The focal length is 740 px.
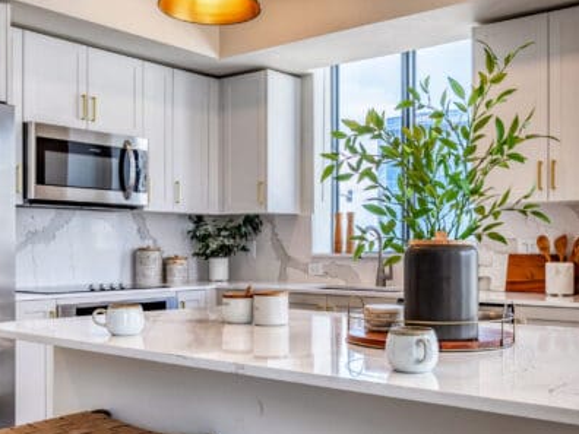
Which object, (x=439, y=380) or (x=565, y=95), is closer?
(x=439, y=380)

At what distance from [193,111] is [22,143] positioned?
4.10ft

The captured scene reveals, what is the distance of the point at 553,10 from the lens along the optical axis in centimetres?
350

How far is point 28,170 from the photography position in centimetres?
382

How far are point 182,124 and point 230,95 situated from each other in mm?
408

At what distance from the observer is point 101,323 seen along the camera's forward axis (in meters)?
1.96

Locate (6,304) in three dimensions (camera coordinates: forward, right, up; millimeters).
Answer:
(3319, -1234, -386)

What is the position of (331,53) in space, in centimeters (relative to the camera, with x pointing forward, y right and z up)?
(437, 25, 95)

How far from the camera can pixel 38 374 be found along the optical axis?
3542 millimetres

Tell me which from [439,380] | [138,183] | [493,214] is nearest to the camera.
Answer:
[439,380]

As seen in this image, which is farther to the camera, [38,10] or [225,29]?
[225,29]

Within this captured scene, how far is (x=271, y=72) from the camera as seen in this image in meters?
4.74

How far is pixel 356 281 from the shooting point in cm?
467

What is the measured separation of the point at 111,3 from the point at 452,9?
1723 mm

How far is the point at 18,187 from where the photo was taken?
3815mm

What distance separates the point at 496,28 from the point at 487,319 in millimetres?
2205

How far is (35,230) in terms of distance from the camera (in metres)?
4.26

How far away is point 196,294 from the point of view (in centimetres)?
445

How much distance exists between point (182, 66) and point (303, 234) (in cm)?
132

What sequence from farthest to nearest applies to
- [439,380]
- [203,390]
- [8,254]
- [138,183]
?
[138,183] → [8,254] → [203,390] → [439,380]

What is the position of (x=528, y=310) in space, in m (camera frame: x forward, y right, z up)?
(3.25, 1.06, -0.42)

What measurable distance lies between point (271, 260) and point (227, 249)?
0.31 meters
